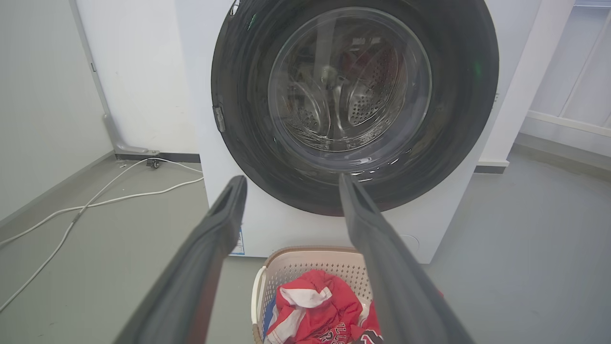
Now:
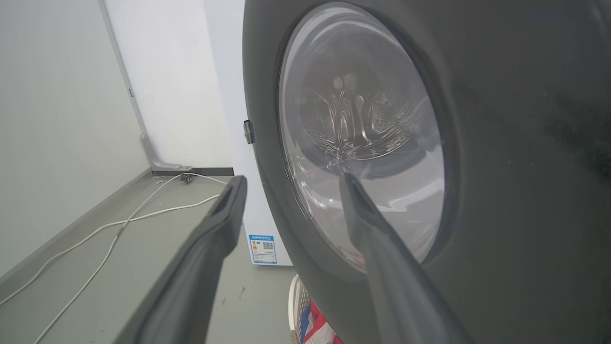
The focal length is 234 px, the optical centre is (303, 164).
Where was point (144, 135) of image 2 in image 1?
[107, 115]
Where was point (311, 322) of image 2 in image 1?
[275, 314]
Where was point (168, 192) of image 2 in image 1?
[132, 178]
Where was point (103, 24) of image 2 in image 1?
out of view
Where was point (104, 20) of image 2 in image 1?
out of view
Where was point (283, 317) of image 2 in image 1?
[246, 311]
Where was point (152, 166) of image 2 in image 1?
[115, 149]
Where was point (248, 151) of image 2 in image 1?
[219, 139]
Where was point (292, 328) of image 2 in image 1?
[254, 322]
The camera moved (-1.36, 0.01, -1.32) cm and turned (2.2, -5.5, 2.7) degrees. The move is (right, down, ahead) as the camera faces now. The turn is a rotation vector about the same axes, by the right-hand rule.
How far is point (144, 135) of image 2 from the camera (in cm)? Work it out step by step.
Match in image 1: (107, 115)
Lens distortion: small
With the camera's turn undone = (107, 115) rotated by (-2.2, 5.5, -2.7) degrees = (142, 135)
Disparity in x = 142 - 144 = -2 px, too small to triangulate
Depth by eye ~ 117.1 cm
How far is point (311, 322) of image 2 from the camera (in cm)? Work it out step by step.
Match in image 1: (275, 314)
Lens distortion: small
With the camera's turn undone = (275, 314) rotated by (-2.2, 5.5, -2.7) degrees = (305, 327)
Disparity in x = 305 - 311 = -6 px, too small to triangulate
Depth by eye ~ 47.9 cm
